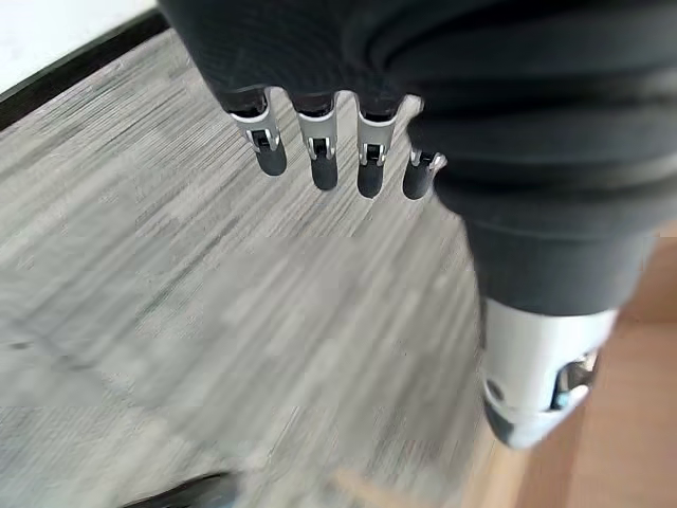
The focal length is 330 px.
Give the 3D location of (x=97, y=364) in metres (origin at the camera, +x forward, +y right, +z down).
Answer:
(0.488, -0.365, 0.135)

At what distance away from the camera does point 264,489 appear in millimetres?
579

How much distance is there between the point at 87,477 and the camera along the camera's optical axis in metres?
0.46

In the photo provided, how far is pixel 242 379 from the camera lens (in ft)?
1.93

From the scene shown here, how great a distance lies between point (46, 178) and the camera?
49.2 centimetres

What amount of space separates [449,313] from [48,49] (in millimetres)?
929

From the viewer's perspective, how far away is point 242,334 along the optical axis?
1.970 feet

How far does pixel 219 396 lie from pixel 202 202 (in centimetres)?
34.3

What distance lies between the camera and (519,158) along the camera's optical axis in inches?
2.13

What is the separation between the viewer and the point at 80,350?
481 millimetres

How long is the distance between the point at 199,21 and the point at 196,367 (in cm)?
55.6

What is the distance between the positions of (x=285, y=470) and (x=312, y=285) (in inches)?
13.61

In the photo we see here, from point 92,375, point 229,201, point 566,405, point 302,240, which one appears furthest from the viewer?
point 302,240

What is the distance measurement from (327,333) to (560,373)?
2.049 feet

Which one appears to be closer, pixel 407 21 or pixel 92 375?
pixel 407 21

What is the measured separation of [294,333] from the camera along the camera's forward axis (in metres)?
0.65

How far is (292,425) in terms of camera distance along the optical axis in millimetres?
621

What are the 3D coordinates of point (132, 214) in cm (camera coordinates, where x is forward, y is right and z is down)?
(54.2, -34.8, -9.6)

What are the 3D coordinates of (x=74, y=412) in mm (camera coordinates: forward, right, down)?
(467, -383, 196)

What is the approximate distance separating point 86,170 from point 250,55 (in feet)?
1.89

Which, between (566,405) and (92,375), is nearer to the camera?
(566,405)

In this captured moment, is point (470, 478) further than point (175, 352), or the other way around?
point (470, 478)

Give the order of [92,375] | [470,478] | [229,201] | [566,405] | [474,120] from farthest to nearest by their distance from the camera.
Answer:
[470,478], [229,201], [92,375], [566,405], [474,120]
